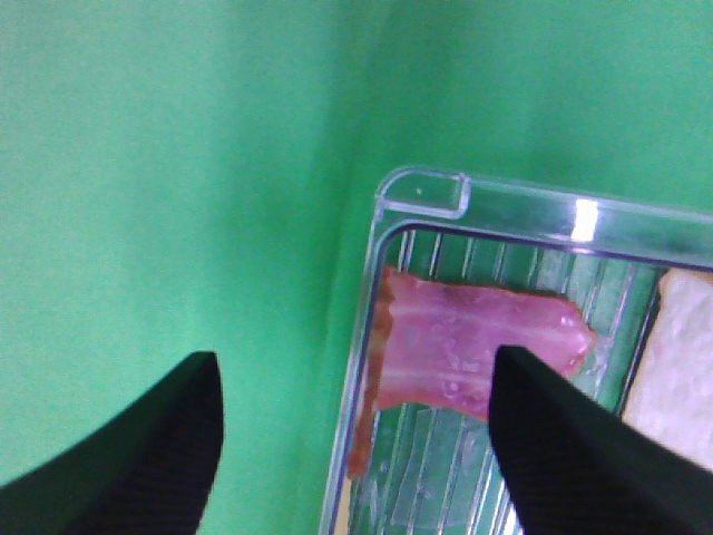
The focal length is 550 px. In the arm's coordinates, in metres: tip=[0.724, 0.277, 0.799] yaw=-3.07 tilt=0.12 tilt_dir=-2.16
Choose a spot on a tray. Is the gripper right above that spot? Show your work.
Tray: at (443, 225)
Going straight down, the gripper lands at: (336, 284)
Gap right in the picture ≈ 0.023 m
Gap up in the picture ≈ 0.031 m
Picture right, in the arm's axes = (cos(yaw), sin(yaw)) = (cos(-3.07), sin(-3.07)) = (-0.997, -0.072)
Picture up, in the arm's axes = (-sin(yaw), cos(yaw)) = (0.072, -0.997)
Move = gap right × picture right + gap up × picture up = 0.023 × (-0.997, -0.072) + 0.031 × (0.072, -0.997) = (-0.021, -0.033) m
Target = tip + move = (0.724, 0.277) + (-0.021, -0.033) = (0.703, 0.244) m
Distance to move = √((-0.021)² + (-0.033)²) = 0.039 m
Lined up (within 0.02 m)? 0.039 ≥ 0.02, so no
